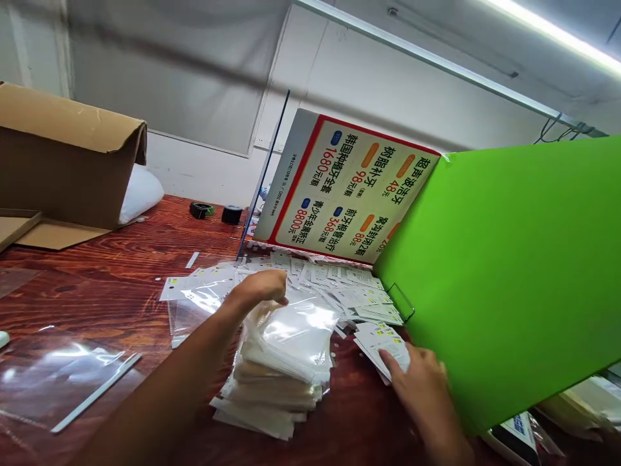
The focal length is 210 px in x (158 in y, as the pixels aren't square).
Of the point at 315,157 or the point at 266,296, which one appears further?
the point at 315,157

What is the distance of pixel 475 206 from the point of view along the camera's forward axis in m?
0.592

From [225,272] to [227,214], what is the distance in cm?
50.6

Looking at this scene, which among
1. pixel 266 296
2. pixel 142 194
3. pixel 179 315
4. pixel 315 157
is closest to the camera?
pixel 266 296

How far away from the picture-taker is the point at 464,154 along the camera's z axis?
59.7cm

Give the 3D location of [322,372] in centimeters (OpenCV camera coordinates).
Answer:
(1.6, 26.5, 29.7)

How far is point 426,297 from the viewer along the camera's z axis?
0.575 m

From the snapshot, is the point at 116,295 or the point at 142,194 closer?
the point at 116,295

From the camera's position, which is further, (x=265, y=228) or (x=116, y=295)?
(x=265, y=228)

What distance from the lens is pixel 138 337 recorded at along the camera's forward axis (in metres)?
0.350

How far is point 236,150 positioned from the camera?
172.1 centimetres

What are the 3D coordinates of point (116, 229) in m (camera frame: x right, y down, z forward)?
(-0.653, -0.017, 0.665)

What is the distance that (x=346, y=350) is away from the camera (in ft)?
1.446

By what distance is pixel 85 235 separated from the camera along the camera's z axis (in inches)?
22.52

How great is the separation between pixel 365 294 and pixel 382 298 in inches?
2.48

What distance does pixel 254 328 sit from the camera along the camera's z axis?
335mm

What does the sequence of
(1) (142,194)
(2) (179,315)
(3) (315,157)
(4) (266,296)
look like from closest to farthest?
(4) (266,296) → (2) (179,315) → (3) (315,157) → (1) (142,194)

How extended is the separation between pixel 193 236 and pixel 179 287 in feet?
1.145

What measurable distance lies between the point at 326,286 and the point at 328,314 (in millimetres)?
202

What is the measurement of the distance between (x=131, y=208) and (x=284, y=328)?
724 mm

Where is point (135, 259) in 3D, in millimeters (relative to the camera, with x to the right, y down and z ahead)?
(-486, 96, 554)

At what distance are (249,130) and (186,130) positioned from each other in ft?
1.641

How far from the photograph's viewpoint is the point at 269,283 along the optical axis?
312 millimetres
